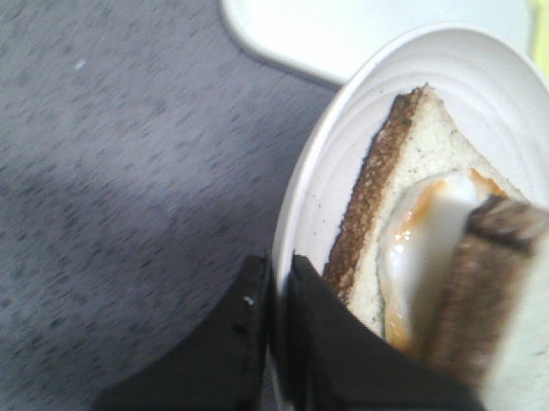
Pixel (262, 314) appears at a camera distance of 0.085 m.
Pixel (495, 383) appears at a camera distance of 0.131 m.
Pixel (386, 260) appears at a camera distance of 0.147 m.
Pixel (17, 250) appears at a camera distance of 0.176 m.
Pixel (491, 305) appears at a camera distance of 0.132 m.
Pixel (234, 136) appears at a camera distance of 0.236 m.
